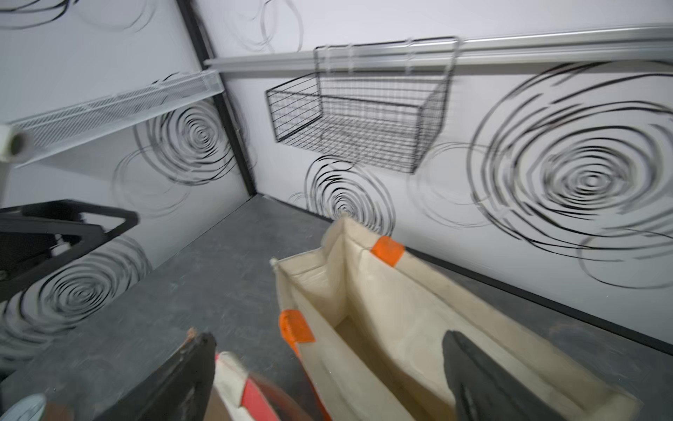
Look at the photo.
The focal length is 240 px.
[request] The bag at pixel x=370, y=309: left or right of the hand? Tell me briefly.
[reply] Right, no doubt.
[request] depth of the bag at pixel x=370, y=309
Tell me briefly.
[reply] 348 mm.
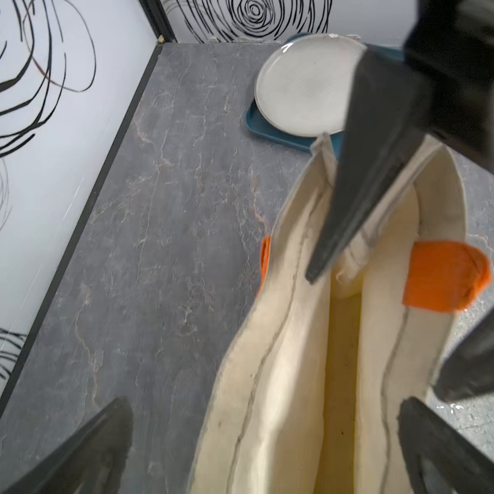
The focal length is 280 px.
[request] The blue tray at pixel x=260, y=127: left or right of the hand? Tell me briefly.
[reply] Left, no doubt.
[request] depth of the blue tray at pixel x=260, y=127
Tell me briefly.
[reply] 465 mm.
